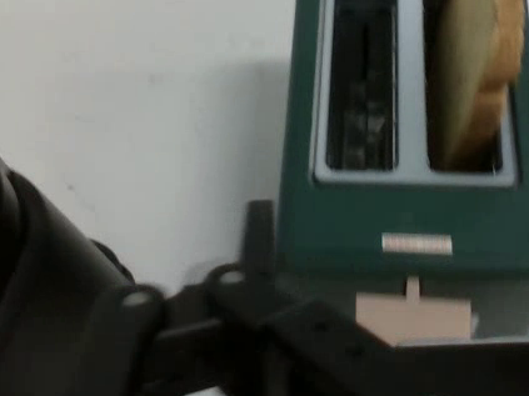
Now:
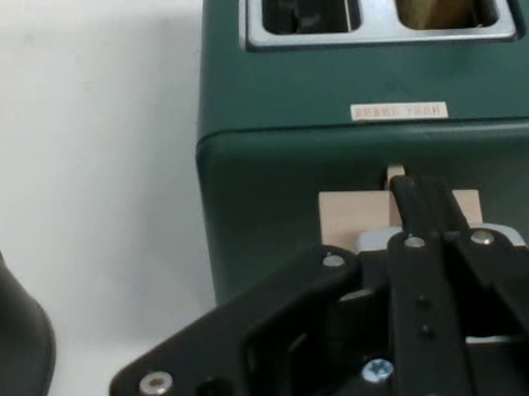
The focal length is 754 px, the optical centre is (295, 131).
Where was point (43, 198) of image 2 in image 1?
[161, 222]
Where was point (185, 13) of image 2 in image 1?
[277, 61]
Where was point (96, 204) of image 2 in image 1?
[201, 230]
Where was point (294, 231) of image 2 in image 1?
[341, 308]
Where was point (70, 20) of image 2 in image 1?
[184, 64]
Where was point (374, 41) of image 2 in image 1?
[405, 184]
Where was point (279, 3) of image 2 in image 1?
[350, 86]
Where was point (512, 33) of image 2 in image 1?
[512, 182]
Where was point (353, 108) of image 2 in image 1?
[383, 236]
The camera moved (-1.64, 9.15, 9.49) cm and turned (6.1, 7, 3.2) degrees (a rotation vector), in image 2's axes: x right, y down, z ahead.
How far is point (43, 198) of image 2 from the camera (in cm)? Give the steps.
Match in image 1: (161, 222)
Lens distortion: small
Without the rotation = (161, 222) rotated by (-6.1, -7, -3.2) degrees = (68, 319)
Parallax in y = 319 - 198 = 121 px
Pixels from centre = 319 - 131 = 188 px
Depth = (focal length × move down - pixels from centre × move ahead) / parallax = (754 × 9.15 - 188 × 9.49) / 121 = (6899.1 - 1784.12) / 121 = 5114.98 / 121 = 42.3 cm
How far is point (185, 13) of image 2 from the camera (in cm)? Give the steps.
Match in image 1: (277, 61)
Lens distortion: small
Without the rotation = (277, 61) rotated by (-6.1, -7, -3.2) degrees = (183, 145)
Parallax in y = 145 - 13 = 132 px
Pixels from centre = 145 - 131 = 14 px
Depth = (focal length × move down - pixels from centre × move ahead) / parallax = (754 × 9.15 - 14 × 9.49) / 132 = (6899.1 - 132.86) / 132 = 6766.24 / 132 = 51.3 cm
